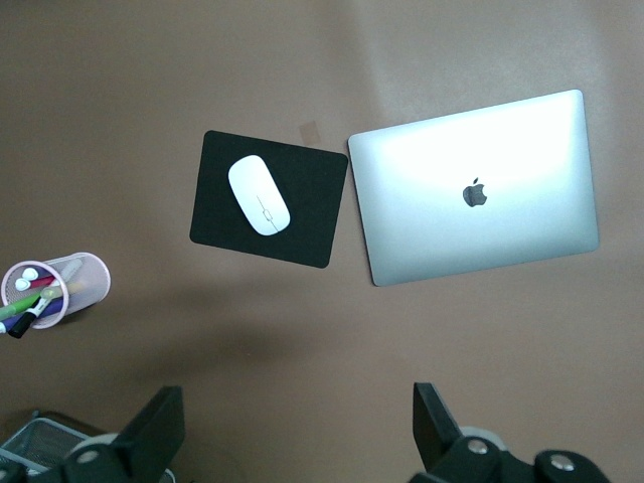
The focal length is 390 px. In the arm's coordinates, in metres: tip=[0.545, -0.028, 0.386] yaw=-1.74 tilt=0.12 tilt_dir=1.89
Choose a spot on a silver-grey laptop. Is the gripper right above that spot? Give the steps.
Silver-grey laptop: at (473, 192)
Where the gripper would land: (347, 250)
Offset right in the picture ≈ 0.170 m
Offset up in the picture ≈ 0.077 m
Picture right, in the arm's axes = (cos(yaw), sin(yaw)) = (cos(-1.74), sin(-1.74)) = (-0.168, -0.986)
Picture up, in the arm's axes = (-sin(yaw), cos(yaw)) = (0.986, -0.168)
Move = offset right × picture right + offset up × picture up = 0.170 × (-0.168, -0.986) + 0.077 × (0.986, -0.168) = (0.047, -0.181) m
New position = tip + move = (0.545, -0.028) + (0.047, -0.181) = (0.592, -0.209) m
Distance to move = √(0.047² + (-0.181)²) = 0.187 m
Lined up (within 0.02 m)? 0.187 ≥ 0.02, so no
